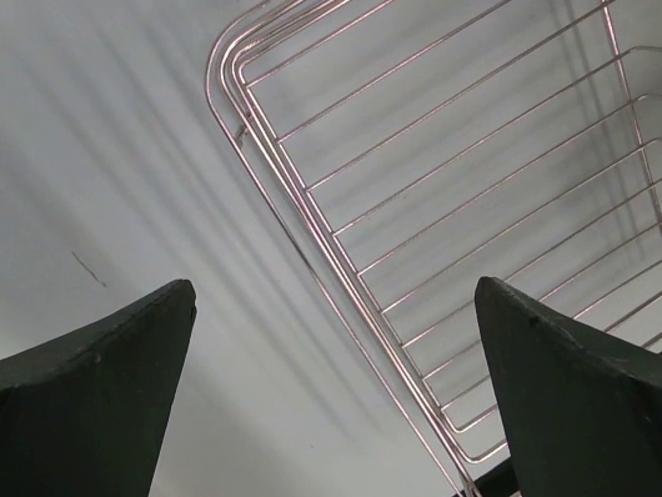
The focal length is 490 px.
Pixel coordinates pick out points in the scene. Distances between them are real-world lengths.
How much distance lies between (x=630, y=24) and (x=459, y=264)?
183 mm

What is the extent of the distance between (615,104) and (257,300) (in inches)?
10.29

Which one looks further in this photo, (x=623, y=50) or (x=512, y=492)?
(x=512, y=492)

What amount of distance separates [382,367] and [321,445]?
0.071 metres

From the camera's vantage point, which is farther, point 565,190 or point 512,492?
point 512,492

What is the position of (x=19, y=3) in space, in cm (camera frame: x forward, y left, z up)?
(21.5, 14.0, 11.0)

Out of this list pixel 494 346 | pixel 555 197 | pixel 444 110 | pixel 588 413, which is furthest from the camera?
pixel 555 197

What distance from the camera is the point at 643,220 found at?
34.8 centimetres

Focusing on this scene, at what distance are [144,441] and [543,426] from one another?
0.089 meters

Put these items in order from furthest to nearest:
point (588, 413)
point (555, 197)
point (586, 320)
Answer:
point (586, 320) → point (555, 197) → point (588, 413)

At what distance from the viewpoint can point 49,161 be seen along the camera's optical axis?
241 millimetres

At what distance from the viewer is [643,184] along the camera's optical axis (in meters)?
0.337

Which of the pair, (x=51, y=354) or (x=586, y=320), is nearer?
(x=51, y=354)

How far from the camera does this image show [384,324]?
0.323 m

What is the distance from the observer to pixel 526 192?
316 mm

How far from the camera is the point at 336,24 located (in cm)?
25.1

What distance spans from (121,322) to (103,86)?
0.173m

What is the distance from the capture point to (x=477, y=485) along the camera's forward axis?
0.404 meters

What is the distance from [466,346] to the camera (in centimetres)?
34.8

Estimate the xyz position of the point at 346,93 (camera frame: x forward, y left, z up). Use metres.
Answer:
(0.265, -0.009, 0.085)

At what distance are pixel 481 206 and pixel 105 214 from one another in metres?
0.222

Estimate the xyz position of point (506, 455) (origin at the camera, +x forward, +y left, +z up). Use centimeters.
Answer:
(39.9, -14.3, -16.9)

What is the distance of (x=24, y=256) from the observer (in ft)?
0.832
